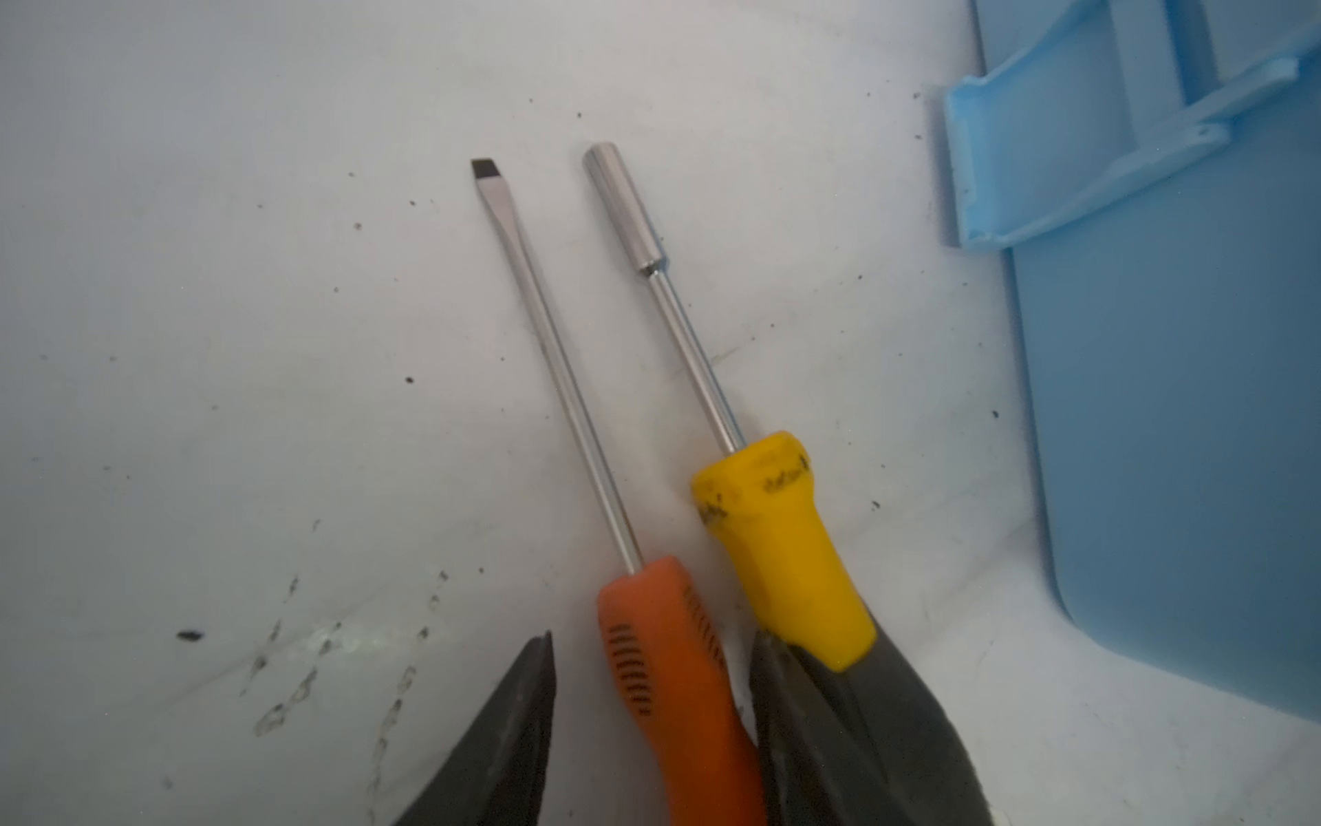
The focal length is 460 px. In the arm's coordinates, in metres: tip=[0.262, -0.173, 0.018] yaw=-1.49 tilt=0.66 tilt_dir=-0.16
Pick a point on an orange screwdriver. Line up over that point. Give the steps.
Orange screwdriver: pixel (671, 687)
Where the gripper would land: (650, 670)
Error right in the image ≈ 0.003 m
Error up in the image ≈ 0.000 m
Image right, in the arm's axes = (cos(yaw), sin(yaw)) = (cos(-1.49), sin(-1.49)) = (0.081, -0.997)
Image up, in the arm's axes = (-sin(yaw), cos(yaw)) = (0.997, 0.081)
Move = error right × image right + error up × image up = 0.003 × (0.081, -0.997) + 0.000 × (0.997, 0.081) = (0.000, -0.003) m
New position = tip + move = (0.262, -0.173) + (0.000, -0.003) = (0.262, -0.176) m
Length of the move = √(0.000² + (-0.003)²) = 0.003 m
Lined up already (within 0.02 m)? 0.003 < 0.02, so yes
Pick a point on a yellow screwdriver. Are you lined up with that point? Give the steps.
Yellow screwdriver: pixel (779, 544)
Where the gripper would land: (650, 670)
Error right in the image ≈ 0.024 m
Error up in the image ≈ 0.024 m
Image right, in the arm's axes = (cos(yaw), sin(yaw)) = (cos(-1.49), sin(-1.49)) = (0.081, -0.997)
Image up, in the arm's axes = (-sin(yaw), cos(yaw)) = (0.997, 0.081)
Move = error right × image right + error up × image up = 0.024 × (0.081, -0.997) + 0.024 × (0.997, 0.081) = (0.026, -0.022) m
New position = tip + move = (0.262, -0.173) + (0.026, -0.022) = (0.288, -0.195) m
Length of the move = √(0.026² + (-0.022)²) = 0.034 m
Lined up (within 0.02 m)? 0.034 ≥ 0.02, so no
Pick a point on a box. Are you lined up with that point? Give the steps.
Box: pixel (1178, 429)
Where the gripper would land: (650, 670)
Error right in the image ≈ 0.109 m
Error up in the image ≈ 0.045 m
Image right, in the arm's axes = (cos(yaw), sin(yaw)) = (cos(-1.49), sin(-1.49)) = (0.081, -0.997)
Image up, in the arm's axes = (-sin(yaw), cos(yaw)) = (0.997, 0.081)
Move = error right × image right + error up × image up = 0.109 × (0.081, -0.997) + 0.045 × (0.997, 0.081) = (0.054, -0.105) m
New position = tip + move = (0.262, -0.173) + (0.054, -0.105) = (0.316, -0.278) m
Length of the move = √(0.054² + (-0.105)²) = 0.118 m
Lined up (within 0.02 m)? 0.118 ≥ 0.02, so no
